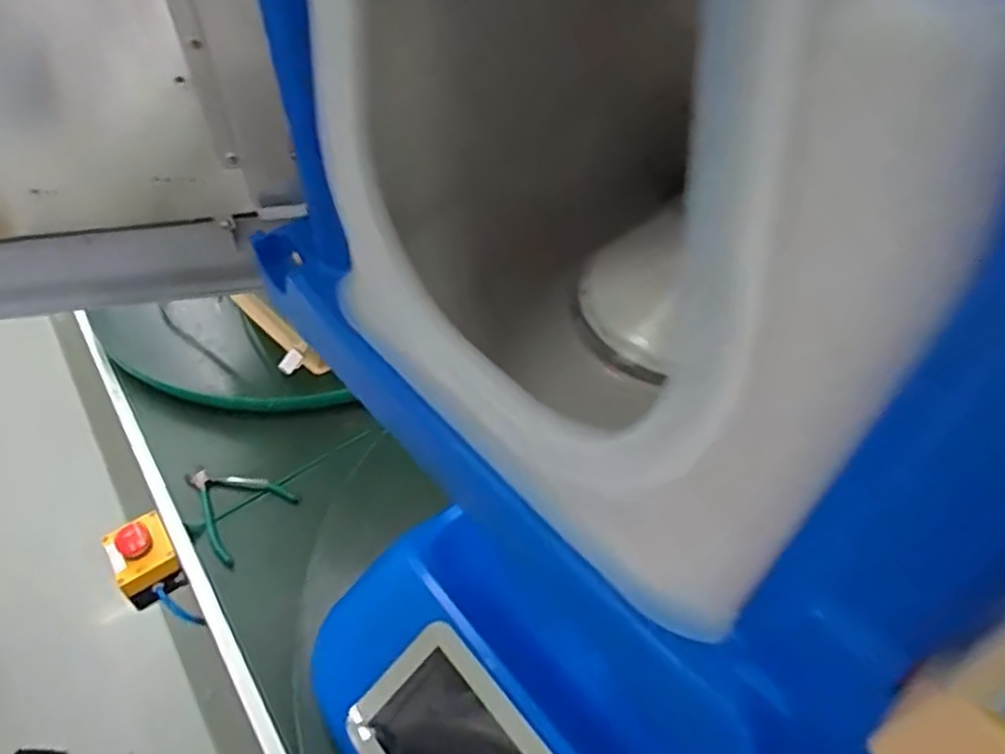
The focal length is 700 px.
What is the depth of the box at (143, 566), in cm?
87.9
